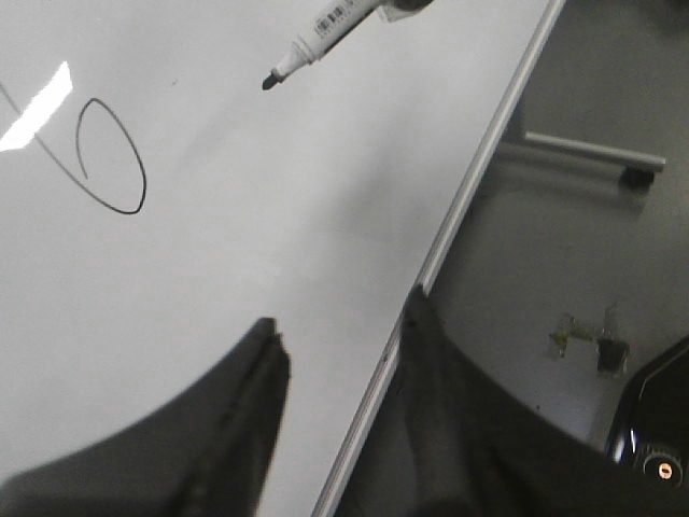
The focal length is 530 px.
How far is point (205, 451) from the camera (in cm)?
6.7
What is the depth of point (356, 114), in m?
0.398
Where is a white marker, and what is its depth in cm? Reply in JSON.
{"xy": [340, 26], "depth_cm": 22.3}
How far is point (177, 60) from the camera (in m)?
0.325
